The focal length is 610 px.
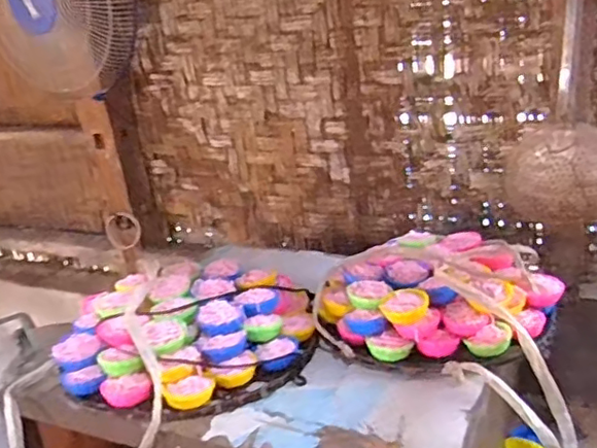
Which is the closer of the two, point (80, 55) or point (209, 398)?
point (209, 398)

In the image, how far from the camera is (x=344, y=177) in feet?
4.217

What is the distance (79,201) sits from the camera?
5.462 ft

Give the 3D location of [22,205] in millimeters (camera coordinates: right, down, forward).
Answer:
(-770, -52, 1734)

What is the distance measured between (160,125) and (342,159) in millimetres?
463

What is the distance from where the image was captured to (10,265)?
5.999 feet

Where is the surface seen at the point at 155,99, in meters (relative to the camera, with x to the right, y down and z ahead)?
(-0.329, -0.289, 1.420)

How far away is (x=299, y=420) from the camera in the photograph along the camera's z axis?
27.58 inches

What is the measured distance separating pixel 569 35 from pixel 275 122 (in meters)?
0.637

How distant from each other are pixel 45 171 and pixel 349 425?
127.2cm

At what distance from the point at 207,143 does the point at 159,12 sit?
297 millimetres

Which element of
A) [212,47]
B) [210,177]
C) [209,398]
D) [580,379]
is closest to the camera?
[209,398]

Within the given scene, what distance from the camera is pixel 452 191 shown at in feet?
3.911

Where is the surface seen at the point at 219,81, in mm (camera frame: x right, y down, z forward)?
(-170, -308, 1319)

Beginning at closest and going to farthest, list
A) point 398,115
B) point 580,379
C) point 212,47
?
point 580,379 < point 398,115 < point 212,47

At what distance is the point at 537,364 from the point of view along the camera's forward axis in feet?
2.436

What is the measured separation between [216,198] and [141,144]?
226mm

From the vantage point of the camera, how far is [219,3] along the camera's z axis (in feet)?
4.104

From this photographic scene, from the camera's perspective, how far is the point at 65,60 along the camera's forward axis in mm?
1329

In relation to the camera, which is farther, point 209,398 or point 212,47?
point 212,47

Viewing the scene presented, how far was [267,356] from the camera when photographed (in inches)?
30.77

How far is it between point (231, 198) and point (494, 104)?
2.107ft

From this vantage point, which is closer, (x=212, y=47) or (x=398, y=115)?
(x=398, y=115)
